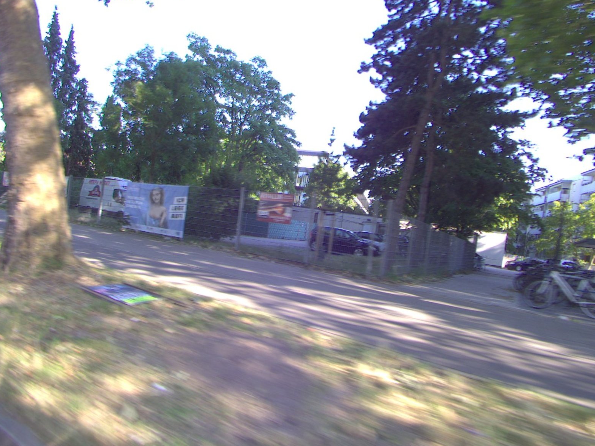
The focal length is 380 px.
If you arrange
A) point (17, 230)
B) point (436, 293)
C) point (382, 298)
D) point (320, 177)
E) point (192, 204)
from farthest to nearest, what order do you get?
point (192, 204) > point (320, 177) > point (436, 293) > point (382, 298) > point (17, 230)

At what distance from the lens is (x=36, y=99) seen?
17.1ft

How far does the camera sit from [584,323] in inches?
285

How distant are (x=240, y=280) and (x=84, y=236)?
6.96 metres

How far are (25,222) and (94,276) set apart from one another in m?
1.14

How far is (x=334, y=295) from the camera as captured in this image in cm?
692

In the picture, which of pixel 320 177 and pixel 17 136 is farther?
pixel 320 177

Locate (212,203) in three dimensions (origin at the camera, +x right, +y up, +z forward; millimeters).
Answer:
(-3202, 689, 14144)

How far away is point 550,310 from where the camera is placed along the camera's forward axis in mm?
8683

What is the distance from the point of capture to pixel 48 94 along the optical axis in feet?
17.8

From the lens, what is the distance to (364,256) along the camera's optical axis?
18576 mm

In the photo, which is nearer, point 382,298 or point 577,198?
point 382,298

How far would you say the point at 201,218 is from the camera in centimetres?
1437

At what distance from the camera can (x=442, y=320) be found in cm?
587

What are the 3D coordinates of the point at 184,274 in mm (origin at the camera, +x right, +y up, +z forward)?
(-2167, -958, 7135)

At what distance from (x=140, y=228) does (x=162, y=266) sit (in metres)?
6.93

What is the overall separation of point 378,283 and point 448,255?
10371mm

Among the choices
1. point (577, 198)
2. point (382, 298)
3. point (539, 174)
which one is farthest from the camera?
point (577, 198)

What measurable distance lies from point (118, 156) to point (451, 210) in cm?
1898

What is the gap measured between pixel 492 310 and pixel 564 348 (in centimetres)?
224

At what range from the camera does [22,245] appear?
5.05 m

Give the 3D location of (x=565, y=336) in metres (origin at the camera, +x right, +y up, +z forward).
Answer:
(4.13, -1.69, 5.83)
